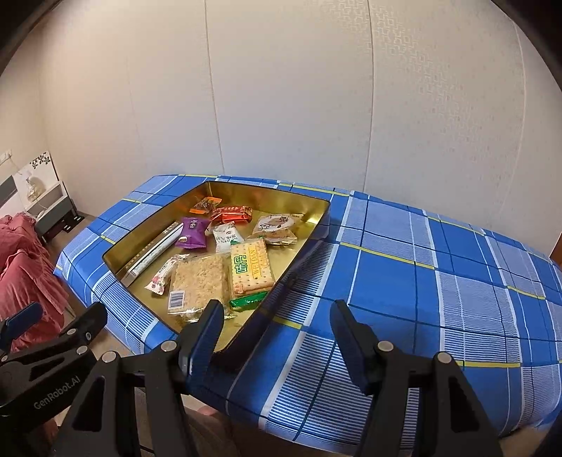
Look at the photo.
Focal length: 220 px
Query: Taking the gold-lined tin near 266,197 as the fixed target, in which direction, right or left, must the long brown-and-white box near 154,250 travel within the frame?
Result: right
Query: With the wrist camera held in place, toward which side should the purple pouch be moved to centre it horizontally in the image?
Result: right
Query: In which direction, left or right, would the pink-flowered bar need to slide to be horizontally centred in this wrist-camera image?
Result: right
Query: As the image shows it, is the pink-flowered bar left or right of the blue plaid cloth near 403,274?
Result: left
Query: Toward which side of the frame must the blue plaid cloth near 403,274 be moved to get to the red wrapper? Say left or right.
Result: left
